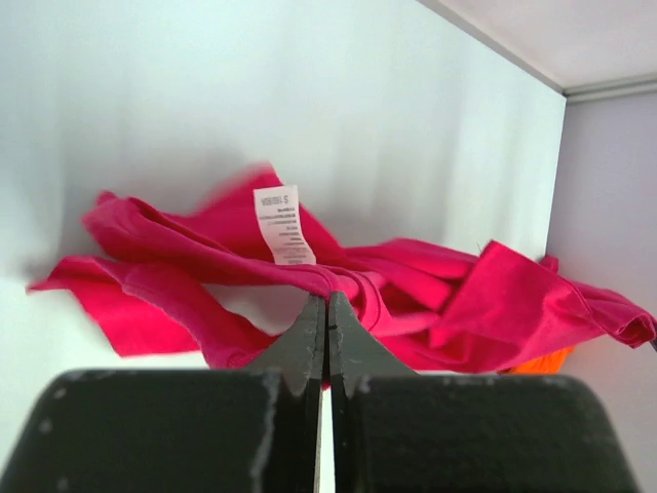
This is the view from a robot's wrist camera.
Q: Does the gap between the lens and point 582,352 exceed 38 cm?
a: Yes
b: No
A: a
Q: Give an estimate of the distance between point 416,209 and point 582,352.
a: 240 cm
b: 118 cm
c: 58 cm
A: c
Q: Is point 221,194 set back farther from the camera than point 88,304?
a: No
b: Yes
A: b
Q: What depth does the camera see point 416,209 at?
a: 82 cm
b: 58 cm
A: b
Q: What's the camera depth reading for point 482,40?
a: 22 cm
b: 37 cm
c: 110 cm
d: 64 cm
A: d
